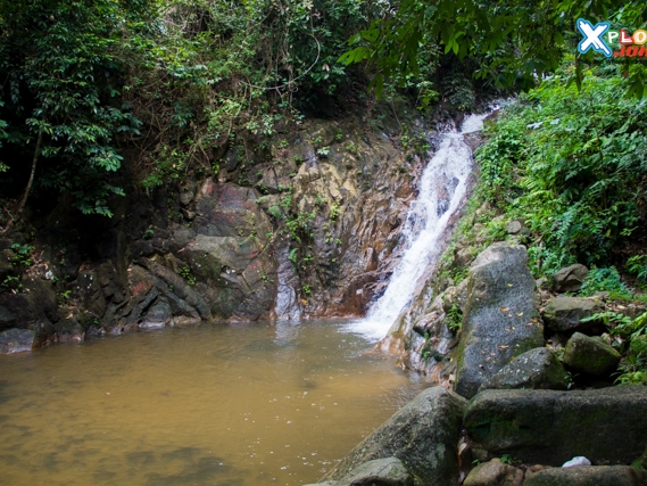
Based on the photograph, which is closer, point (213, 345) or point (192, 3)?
point (213, 345)

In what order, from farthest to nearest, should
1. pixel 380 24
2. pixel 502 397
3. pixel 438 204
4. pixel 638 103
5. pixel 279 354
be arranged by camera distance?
1. pixel 438 204
2. pixel 279 354
3. pixel 638 103
4. pixel 502 397
5. pixel 380 24

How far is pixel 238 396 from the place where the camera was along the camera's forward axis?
6.21 meters

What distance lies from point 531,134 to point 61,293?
34.0ft

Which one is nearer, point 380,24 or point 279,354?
point 380,24

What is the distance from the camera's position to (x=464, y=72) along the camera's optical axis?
57.8ft

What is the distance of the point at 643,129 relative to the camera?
599cm

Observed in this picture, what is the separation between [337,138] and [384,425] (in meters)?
11.5

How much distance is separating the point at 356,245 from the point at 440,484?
30.4ft

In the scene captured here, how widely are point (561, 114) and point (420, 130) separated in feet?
27.9

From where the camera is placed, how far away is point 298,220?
1264 cm

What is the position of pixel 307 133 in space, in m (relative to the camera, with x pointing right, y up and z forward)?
(-0.50, 3.44, 14.30)

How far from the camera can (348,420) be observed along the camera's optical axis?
5307 mm

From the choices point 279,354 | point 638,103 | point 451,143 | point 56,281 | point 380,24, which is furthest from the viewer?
point 451,143

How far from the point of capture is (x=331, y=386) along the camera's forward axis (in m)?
6.47

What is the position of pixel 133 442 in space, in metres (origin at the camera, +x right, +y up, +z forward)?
(-2.05, -2.15, 4.95)

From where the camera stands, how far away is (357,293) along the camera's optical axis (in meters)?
11.9

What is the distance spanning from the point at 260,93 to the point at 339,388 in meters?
9.79

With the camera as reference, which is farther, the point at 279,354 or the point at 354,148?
the point at 354,148

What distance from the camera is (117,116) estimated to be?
10164mm

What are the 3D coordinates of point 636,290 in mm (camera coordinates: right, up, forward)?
(3520, -537, 5030)

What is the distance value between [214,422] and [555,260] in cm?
486

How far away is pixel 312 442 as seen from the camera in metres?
4.81
